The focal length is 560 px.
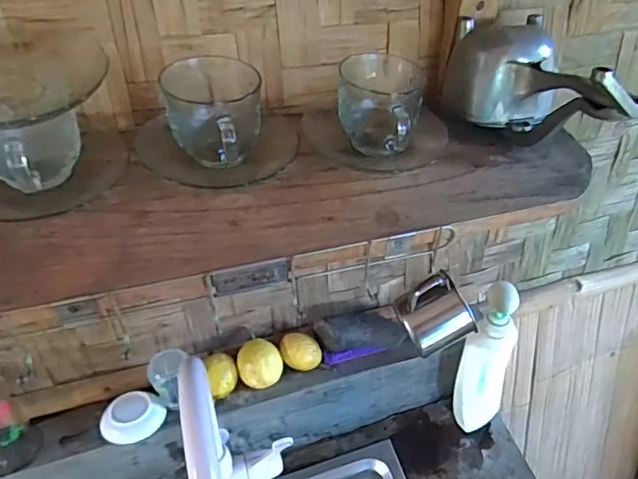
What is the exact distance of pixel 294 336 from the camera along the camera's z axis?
28.39 inches

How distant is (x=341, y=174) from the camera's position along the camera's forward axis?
524 millimetres

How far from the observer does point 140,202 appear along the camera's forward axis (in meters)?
0.49

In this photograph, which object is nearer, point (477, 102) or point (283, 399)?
point (477, 102)

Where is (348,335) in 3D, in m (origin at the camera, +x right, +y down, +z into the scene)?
(0.040, 0.125, 0.717)

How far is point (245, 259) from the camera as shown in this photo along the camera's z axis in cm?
44.8

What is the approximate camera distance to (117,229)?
46.5 centimetres

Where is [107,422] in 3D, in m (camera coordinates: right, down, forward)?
(-0.237, 0.211, 0.676)

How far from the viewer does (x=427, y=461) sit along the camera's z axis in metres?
0.75

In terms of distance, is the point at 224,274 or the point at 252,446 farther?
the point at 252,446

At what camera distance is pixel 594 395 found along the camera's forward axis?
3.315 ft

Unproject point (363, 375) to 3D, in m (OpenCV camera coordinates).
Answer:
(0.062, 0.184, 0.745)

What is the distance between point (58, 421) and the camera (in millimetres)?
700

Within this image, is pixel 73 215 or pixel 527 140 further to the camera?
pixel 527 140

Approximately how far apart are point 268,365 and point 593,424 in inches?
29.15

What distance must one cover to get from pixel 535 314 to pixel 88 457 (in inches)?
25.69

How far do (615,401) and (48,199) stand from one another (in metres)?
1.06

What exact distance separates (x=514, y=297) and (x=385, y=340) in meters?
0.18

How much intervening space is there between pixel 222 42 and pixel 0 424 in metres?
0.45

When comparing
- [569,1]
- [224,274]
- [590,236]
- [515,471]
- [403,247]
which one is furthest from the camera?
[590,236]

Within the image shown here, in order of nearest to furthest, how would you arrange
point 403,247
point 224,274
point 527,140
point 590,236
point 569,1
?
point 224,274 < point 403,247 < point 527,140 < point 569,1 < point 590,236

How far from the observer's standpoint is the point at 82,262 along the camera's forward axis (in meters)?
0.44

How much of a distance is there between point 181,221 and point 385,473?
46.2 centimetres
